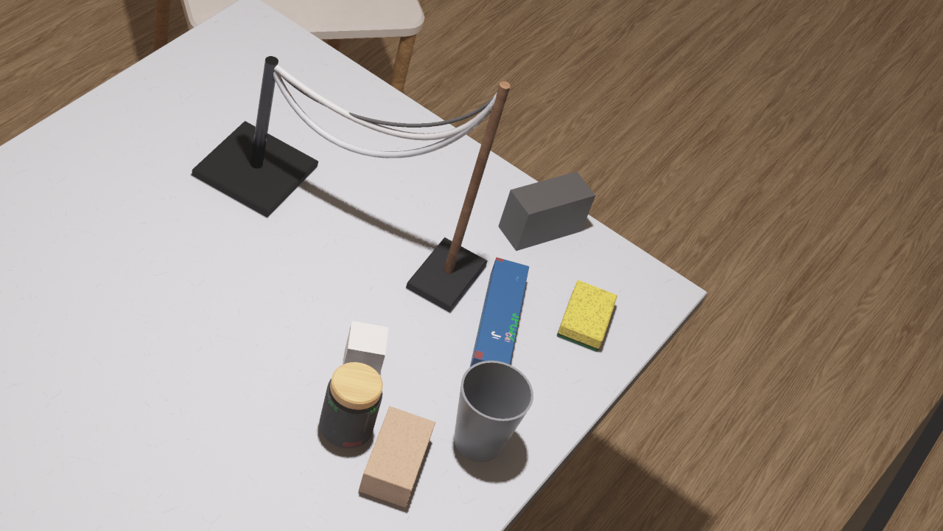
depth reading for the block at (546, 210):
6.6ft
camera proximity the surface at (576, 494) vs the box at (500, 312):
the box at (500, 312)
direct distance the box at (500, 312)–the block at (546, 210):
0.6ft
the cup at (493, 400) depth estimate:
6.0ft
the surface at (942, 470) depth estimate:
9.4ft
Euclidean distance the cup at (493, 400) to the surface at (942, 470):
4.6ft
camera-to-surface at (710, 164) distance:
10.9ft
